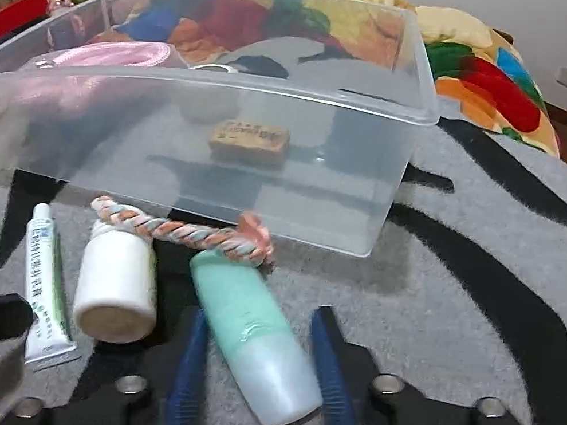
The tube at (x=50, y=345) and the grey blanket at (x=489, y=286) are eighteen centimetres apart.
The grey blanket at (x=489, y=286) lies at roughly thirteen centimetres from the camera.
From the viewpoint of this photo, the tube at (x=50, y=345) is eleven centimetres away.
